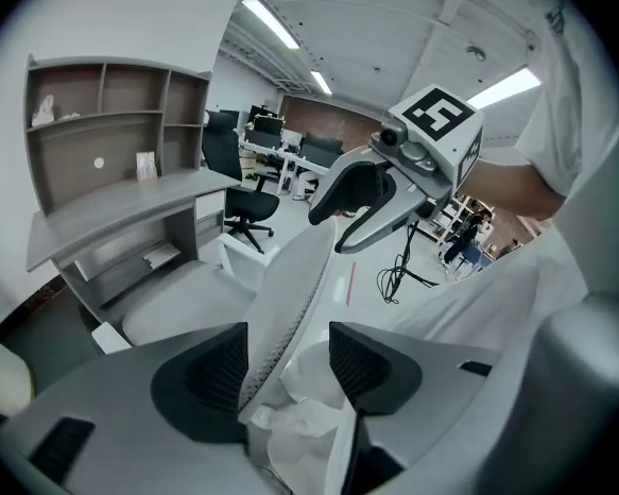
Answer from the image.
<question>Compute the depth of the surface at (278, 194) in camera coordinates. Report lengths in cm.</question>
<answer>297.3 cm.</answer>
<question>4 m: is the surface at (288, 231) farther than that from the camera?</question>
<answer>No.</answer>
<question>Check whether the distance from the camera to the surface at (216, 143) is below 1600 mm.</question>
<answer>Yes.</answer>
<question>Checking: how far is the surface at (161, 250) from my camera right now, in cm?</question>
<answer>77.4 cm.</answer>
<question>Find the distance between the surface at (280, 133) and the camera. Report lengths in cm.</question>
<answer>245.7 cm.</answer>
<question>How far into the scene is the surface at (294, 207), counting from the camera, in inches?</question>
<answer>106.3 in.</answer>
